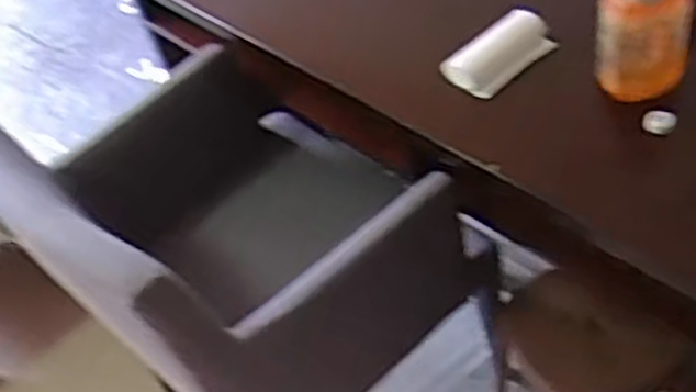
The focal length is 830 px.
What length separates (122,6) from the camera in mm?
2434

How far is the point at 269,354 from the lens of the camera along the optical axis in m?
1.14

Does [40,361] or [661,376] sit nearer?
[661,376]

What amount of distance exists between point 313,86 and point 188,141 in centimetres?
43.9

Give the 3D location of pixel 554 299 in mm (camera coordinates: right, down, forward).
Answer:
(325, 161, 1283)

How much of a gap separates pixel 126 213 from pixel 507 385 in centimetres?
85.0

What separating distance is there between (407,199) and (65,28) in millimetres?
1550

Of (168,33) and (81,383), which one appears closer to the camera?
(168,33)

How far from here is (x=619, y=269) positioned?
3.355 feet

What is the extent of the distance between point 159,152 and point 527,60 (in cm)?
77.0

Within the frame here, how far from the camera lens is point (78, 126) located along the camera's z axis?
6.778 feet

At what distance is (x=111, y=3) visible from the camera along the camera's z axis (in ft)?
8.13

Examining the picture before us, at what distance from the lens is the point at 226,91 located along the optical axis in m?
1.66

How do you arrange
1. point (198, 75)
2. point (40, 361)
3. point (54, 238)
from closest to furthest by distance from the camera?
point (54, 238), point (198, 75), point (40, 361)

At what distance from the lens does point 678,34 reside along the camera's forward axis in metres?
1.06

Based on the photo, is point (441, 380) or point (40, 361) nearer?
point (441, 380)

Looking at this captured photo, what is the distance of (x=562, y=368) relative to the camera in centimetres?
119.3

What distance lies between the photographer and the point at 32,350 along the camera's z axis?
2.00 m

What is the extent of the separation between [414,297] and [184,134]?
0.63m

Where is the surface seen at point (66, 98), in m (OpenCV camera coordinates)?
(-0.708, -0.243, 2.173)

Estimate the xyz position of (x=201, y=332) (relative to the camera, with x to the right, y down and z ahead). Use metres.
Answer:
(-0.181, 0.170, 1.036)

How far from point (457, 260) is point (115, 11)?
1.52m

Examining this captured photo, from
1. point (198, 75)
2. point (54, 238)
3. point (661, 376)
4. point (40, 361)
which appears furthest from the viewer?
point (40, 361)
